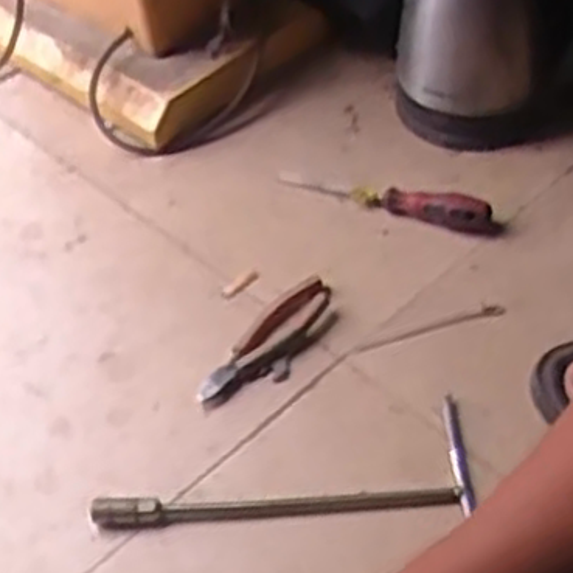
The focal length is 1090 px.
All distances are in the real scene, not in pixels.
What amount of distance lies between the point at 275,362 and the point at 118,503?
0.187 m

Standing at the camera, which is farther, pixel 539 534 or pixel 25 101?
pixel 25 101

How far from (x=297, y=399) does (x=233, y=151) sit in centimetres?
34.3

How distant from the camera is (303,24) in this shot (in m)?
1.261

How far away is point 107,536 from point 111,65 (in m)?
0.564

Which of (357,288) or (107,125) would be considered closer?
(357,288)

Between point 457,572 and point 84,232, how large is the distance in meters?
0.737

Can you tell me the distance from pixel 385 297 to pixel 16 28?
1.835ft

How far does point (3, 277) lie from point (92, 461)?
0.815 feet

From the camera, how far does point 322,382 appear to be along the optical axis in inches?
36.84

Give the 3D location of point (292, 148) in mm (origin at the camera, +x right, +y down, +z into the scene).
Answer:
(7, -148, 1169)

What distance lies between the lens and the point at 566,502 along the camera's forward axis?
423 millimetres

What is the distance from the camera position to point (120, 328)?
997mm

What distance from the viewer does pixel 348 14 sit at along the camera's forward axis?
128.1 centimetres

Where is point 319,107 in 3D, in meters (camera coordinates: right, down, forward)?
(0.037, -0.199, 1.215)

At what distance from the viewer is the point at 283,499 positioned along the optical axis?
0.857m

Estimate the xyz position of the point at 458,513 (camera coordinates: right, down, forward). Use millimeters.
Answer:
(133, 176, 833)

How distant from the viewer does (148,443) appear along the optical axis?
0.907 meters

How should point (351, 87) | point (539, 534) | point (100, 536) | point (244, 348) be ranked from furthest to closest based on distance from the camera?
point (351, 87), point (244, 348), point (100, 536), point (539, 534)

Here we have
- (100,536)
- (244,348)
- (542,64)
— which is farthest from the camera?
(542,64)

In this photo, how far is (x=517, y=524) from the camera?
42.6 cm

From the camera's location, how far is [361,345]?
3.147 feet
